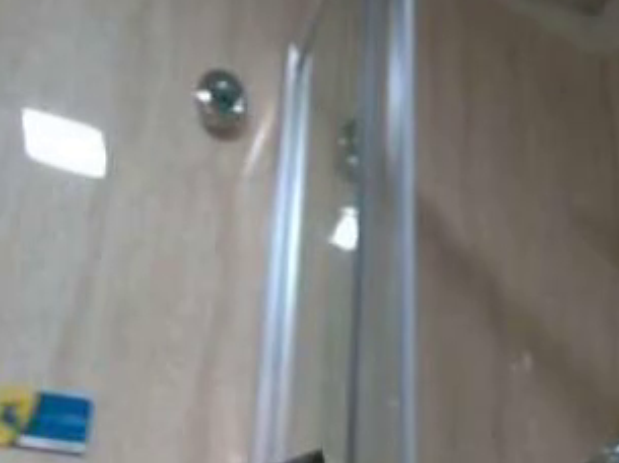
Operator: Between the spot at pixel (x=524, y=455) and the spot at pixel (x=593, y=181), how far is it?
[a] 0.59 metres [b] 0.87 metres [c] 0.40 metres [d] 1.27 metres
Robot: [a] 0.59 metres
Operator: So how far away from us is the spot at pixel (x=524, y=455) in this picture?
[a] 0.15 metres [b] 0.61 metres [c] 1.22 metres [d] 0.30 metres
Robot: [c] 1.22 metres
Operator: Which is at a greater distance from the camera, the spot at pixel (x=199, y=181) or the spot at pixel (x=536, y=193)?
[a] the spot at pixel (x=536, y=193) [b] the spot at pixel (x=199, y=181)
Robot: [a] the spot at pixel (x=536, y=193)
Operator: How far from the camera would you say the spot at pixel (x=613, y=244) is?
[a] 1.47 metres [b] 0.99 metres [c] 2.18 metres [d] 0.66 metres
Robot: [a] 1.47 metres
